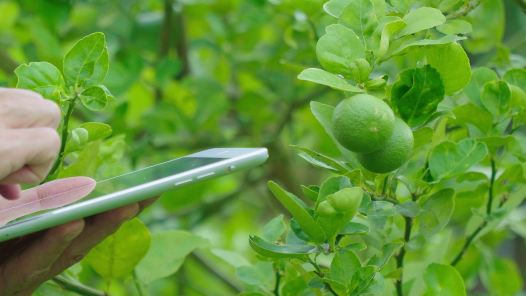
Taking 1000 mm as the threshold, is the green leaf @ (419, 44) beyond it from the camera?
1: No
2: Yes
1: No
Along the viewing direction, how far away is the green lime @ (363, 123)?
1: 262 mm
2: 2392 mm
3: 547 mm
4: 1144 mm
3: 547 mm
Between the green lime @ (363, 123) and the green leaf @ (419, 44), what's the distance?
1: 77 mm
2: 43 mm
1: 77 mm
I need the actual distance from the spot at (72, 93) to the spot at (51, 113), not the on-screen one.
1: 73 mm
2: 38 mm
3: 141 mm
4: 20 mm
1: 73 mm
The spot at (51, 113) — depth?
1: 833 mm
2: 555 mm
2: 555 mm
Distance, the spot at (360, 7) to the spot at (88, 80)?
1: 454 mm
2: 222 mm
3: 108 mm
4: 929 mm
2: 222 mm
